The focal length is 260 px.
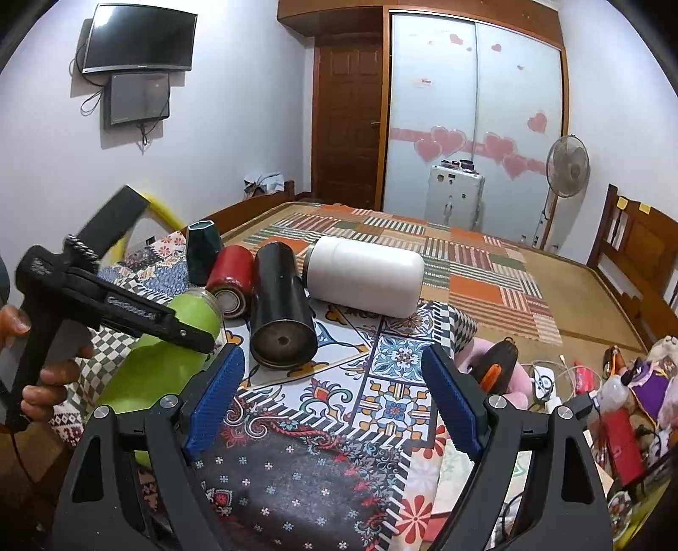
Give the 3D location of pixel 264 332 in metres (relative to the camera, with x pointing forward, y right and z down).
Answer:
(0.218, -0.058, 0.043)

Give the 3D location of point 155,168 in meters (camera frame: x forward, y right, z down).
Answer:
(1.146, -1.002, -0.643)

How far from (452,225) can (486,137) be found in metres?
0.807

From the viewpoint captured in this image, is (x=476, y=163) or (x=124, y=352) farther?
(x=476, y=163)

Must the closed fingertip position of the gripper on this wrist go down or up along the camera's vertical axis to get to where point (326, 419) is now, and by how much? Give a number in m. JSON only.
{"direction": "down", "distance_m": 0.080}

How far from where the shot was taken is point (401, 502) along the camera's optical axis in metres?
0.131

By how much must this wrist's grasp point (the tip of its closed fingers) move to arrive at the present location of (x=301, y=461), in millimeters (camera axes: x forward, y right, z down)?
(34, -24, 99)

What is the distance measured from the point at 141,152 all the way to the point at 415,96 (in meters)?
1.929

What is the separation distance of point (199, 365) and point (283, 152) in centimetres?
260.9

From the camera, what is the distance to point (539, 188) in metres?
1.502

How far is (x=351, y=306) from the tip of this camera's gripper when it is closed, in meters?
0.188

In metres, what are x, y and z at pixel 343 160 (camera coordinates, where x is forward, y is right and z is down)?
(2.649, 0.126, -1.318)

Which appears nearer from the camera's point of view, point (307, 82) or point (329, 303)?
point (329, 303)

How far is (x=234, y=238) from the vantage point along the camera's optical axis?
3.349 feet

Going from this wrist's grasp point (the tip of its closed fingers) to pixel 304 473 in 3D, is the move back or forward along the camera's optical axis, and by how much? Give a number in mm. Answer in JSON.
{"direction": "forward", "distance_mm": 25}

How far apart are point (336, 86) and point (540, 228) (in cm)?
239.9

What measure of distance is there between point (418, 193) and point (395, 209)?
247 mm

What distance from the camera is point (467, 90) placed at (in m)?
1.398

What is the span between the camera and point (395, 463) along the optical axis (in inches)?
6.34

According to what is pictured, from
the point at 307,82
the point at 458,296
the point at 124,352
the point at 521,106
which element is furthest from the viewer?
the point at 307,82

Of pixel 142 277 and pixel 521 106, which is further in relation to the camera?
pixel 521 106

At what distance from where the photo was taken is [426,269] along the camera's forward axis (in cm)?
83.2

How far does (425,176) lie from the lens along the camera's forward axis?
1.895m

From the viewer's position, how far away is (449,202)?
1.566m

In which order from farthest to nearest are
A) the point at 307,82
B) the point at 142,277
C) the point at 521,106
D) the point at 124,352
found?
the point at 307,82 > the point at 521,106 > the point at 142,277 > the point at 124,352

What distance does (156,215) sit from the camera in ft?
4.083

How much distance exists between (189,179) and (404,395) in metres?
1.727
